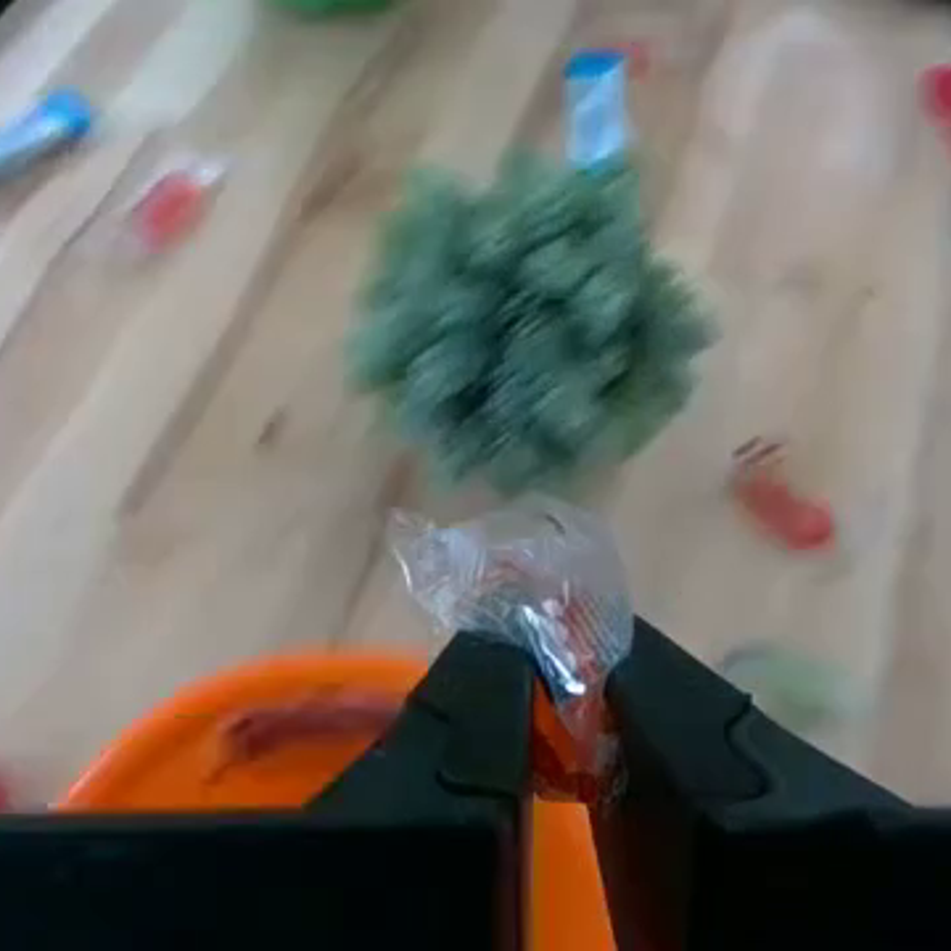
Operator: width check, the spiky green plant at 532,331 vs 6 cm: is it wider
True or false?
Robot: true
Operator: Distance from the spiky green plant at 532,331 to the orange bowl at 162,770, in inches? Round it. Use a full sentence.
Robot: As the crow flies, the orange bowl at 162,770 to the spiky green plant at 532,331 is 7 in.
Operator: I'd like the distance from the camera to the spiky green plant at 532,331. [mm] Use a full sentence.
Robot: The estimated depth of the spiky green plant at 532,331 from the camera is 301 mm.
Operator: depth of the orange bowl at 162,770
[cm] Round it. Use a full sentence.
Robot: The estimated depth of the orange bowl at 162,770 from the camera is 24 cm.
